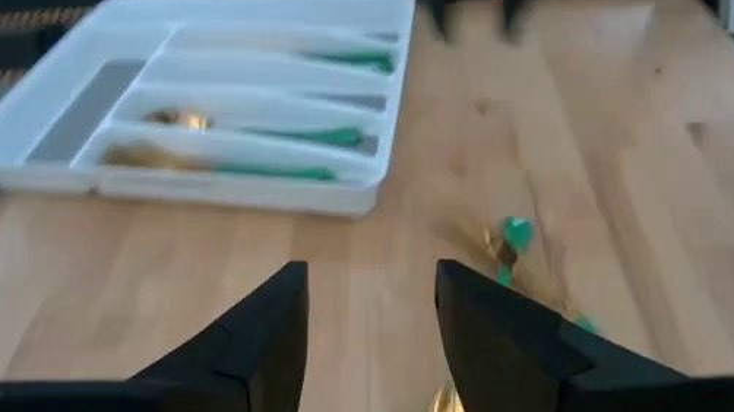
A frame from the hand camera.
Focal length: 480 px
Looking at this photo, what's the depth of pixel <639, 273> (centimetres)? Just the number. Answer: 33.2
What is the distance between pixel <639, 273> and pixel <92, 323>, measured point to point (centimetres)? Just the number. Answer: 38.3
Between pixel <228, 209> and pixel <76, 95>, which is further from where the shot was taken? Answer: pixel <76, 95>
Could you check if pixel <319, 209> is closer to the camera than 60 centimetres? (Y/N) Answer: Y.
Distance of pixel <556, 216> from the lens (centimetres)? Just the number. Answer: 36.9
